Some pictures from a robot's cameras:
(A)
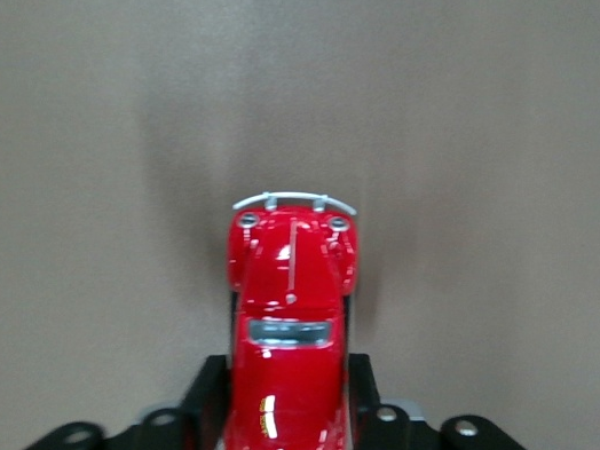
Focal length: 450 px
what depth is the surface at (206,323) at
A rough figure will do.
The surface at (206,323) is at a depth of 174 mm.
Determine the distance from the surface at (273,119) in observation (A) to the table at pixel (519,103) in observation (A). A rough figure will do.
The vector from the surface at (273,119) in observation (A) to the table at pixel (519,103) in observation (A) has a length of 93 mm.
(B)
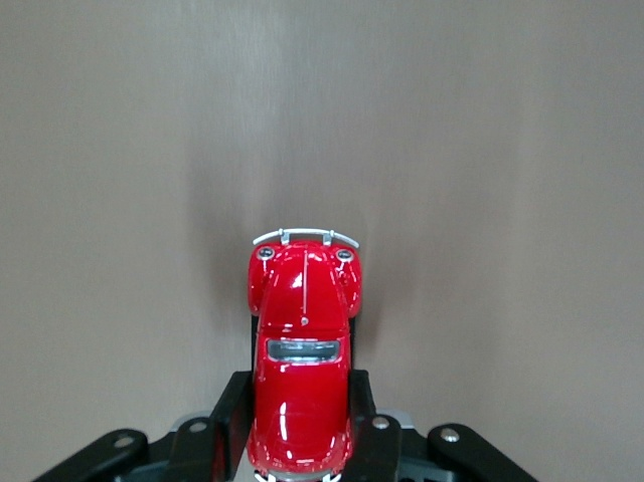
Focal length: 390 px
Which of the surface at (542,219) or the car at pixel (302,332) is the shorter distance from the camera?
Depth-wise, of the surface at (542,219) and the car at pixel (302,332), the nearer is the car at pixel (302,332).
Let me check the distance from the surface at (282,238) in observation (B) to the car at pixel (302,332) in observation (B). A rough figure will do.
The actual distance between the surface at (282,238) in observation (B) and the car at pixel (302,332) in observation (B) is close to 40 mm.
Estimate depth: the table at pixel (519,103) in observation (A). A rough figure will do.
In camera coordinates, the table at pixel (519,103) in observation (A) has a depth of 163 mm.
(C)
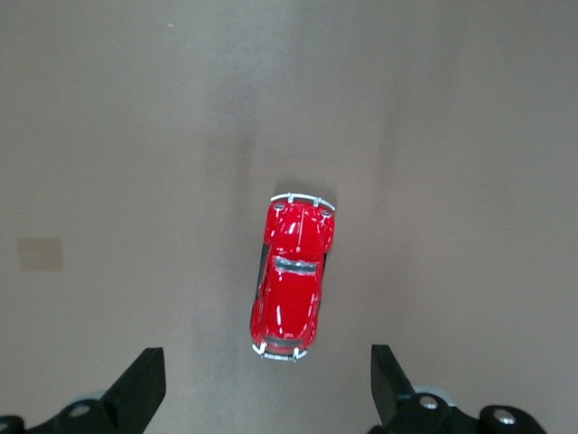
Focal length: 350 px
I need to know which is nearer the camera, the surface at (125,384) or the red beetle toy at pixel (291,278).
The nearer to the camera, of the surface at (125,384) and the red beetle toy at pixel (291,278), is the surface at (125,384).
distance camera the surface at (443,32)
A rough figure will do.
In camera coordinates, the surface at (443,32) has a depth of 230 mm.
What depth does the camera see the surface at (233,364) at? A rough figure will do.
The distance from the camera to the surface at (233,364) is 257 mm.
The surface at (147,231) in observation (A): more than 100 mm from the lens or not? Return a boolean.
true
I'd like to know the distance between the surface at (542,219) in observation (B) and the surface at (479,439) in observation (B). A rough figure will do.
Taking depth into account, the surface at (542,219) in observation (B) and the surface at (479,439) in observation (B) are 107 mm apart.
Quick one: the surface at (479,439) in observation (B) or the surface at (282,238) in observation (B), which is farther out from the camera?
When the surface at (282,238) in observation (B) and the surface at (479,439) in observation (B) are compared by camera distance, the farther is the surface at (282,238) in observation (B).
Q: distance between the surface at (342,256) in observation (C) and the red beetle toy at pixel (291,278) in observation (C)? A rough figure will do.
Going straight from the surface at (342,256) in observation (C) to the red beetle toy at pixel (291,278) in observation (C) covers 49 mm.
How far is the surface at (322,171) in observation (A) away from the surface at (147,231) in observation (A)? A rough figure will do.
The straight-line distance between the surface at (322,171) in observation (A) and the surface at (147,231) in observation (A) is 69 mm.
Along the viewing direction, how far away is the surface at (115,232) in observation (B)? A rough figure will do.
Along the camera's viewing axis, the surface at (115,232) in observation (B) is 163 mm out.
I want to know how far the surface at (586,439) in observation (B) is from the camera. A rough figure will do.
From the lens, the surface at (586,439) in observation (B) is about 187 mm away.
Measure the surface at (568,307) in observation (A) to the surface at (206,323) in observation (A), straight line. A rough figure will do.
The distance from the surface at (568,307) in observation (A) to the surface at (206,323) in observation (A) is 145 mm.
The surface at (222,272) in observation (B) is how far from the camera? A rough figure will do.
The estimated depth of the surface at (222,272) in observation (B) from the camera is 168 mm.
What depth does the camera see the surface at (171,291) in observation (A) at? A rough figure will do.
Relative to the camera, the surface at (171,291) in observation (A) sits at a depth of 172 mm.
